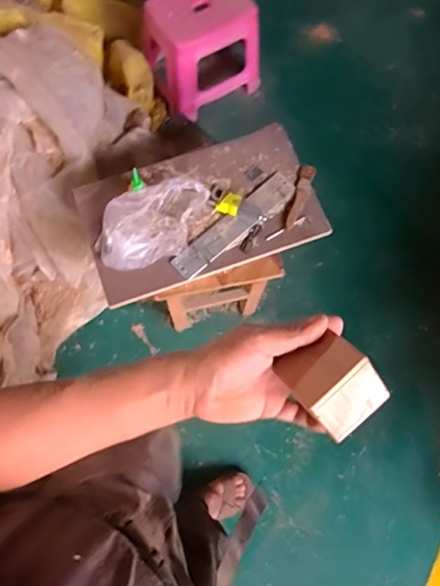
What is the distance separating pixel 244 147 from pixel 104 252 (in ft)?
1.375

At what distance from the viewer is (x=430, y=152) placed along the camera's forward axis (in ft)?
5.458

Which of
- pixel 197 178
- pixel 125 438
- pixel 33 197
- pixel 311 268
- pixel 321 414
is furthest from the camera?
pixel 311 268

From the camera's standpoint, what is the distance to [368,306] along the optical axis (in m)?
1.453

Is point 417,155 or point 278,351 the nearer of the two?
point 278,351

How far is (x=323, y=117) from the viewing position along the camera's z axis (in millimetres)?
1720

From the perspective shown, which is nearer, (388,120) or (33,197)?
(33,197)

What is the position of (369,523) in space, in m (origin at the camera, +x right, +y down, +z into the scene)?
(0.419, 0.645, 1.283)

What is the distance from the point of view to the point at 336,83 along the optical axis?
5.746ft

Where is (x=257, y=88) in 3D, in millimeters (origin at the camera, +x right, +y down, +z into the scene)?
(138, -748, 1671)

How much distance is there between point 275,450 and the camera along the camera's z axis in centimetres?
138.0

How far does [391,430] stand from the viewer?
1.338m

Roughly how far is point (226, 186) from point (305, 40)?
1.075m

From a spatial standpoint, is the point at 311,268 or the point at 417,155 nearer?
the point at 311,268

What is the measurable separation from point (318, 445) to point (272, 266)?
0.653 meters

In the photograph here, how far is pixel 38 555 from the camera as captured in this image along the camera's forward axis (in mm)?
324

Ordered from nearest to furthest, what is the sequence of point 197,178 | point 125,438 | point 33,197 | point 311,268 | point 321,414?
point 321,414 → point 125,438 → point 197,178 → point 33,197 → point 311,268

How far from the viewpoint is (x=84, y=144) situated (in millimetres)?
1162

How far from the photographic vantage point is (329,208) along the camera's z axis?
154.8 cm

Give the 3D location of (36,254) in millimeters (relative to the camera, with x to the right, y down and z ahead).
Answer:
(-524, -111, 1309)

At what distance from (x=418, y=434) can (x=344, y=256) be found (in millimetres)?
578

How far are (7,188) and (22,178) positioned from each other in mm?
45

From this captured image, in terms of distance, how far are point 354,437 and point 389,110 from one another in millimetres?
1204
